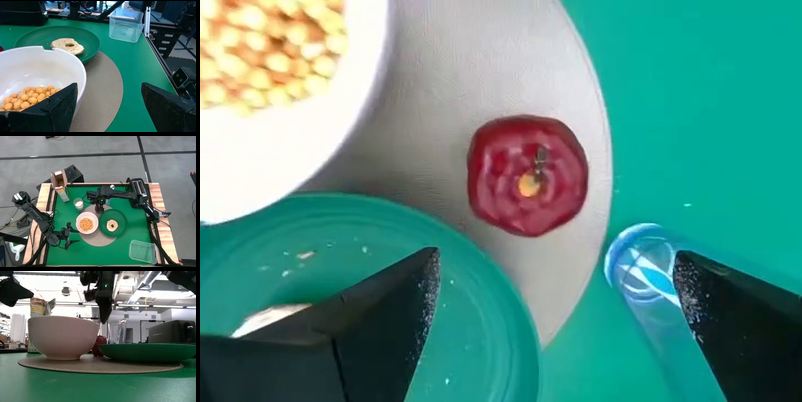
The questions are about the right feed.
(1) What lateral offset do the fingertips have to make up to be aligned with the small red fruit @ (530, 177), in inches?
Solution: left: 0.3
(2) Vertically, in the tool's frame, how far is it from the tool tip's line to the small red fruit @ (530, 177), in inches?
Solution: up: 0.5
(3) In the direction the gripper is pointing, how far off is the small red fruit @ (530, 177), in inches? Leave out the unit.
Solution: 2.0
